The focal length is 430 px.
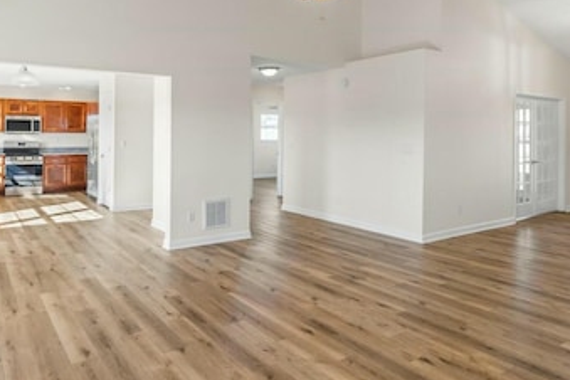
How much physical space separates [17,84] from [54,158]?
1.71 metres

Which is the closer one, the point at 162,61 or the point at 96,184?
the point at 162,61

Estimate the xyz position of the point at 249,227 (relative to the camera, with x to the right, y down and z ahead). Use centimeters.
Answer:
(-53, 48, 592)

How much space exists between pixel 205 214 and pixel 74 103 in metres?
5.45

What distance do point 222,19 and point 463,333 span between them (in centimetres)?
386

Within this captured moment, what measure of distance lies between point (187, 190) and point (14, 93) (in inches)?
228

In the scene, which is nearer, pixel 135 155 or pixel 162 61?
pixel 162 61

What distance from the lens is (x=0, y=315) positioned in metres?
2.89

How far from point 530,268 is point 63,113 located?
27.0ft

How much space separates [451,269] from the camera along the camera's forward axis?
4741mm

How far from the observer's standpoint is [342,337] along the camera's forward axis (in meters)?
3.09

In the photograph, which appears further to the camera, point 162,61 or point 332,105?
point 332,105

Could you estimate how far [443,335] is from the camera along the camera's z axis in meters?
3.25

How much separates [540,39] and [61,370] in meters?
8.18

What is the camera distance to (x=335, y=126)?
21.6 ft

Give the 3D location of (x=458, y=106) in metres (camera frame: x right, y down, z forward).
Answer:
(2.14, -1.13, 6.06)

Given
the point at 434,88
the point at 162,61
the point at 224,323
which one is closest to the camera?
the point at 224,323

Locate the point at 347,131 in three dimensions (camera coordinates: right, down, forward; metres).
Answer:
(0.82, -0.88, 6.45)

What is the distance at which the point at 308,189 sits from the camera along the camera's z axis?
7.08 m

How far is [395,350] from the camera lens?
117 inches

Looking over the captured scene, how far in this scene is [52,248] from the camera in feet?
14.9

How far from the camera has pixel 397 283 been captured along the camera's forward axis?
423 cm

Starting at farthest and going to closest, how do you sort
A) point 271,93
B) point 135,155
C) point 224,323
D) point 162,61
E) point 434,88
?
point 271,93 > point 135,155 > point 434,88 > point 162,61 > point 224,323
